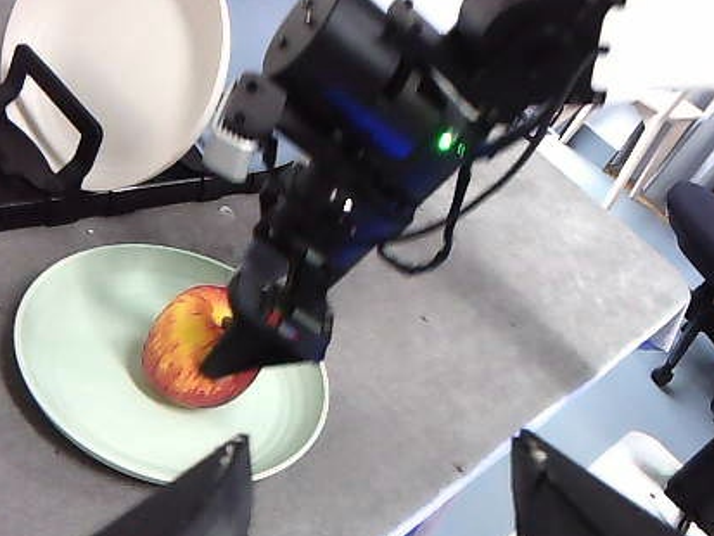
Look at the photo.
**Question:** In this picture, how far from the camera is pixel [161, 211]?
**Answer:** 64.1 centimetres

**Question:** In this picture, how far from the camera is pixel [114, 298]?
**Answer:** 53.5 centimetres

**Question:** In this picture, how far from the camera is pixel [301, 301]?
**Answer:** 41.9 centimetres

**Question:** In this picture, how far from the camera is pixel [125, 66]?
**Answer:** 60.1 centimetres

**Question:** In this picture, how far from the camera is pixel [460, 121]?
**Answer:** 37.5 centimetres

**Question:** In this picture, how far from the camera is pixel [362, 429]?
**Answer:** 55.9 centimetres

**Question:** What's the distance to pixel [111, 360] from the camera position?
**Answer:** 49.7 centimetres

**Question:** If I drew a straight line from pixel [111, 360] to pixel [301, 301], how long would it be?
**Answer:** 15.2 centimetres

